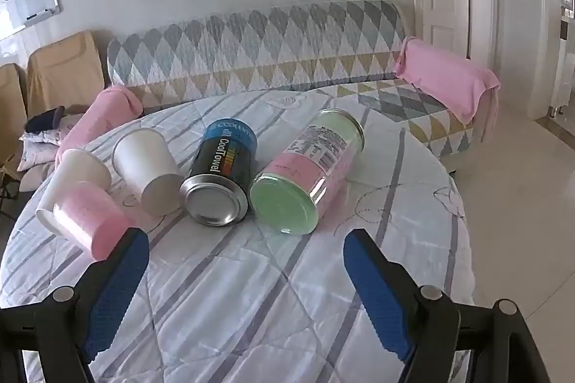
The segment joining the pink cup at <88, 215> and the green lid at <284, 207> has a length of 6.6 inches.
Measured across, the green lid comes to 2.4 inches.
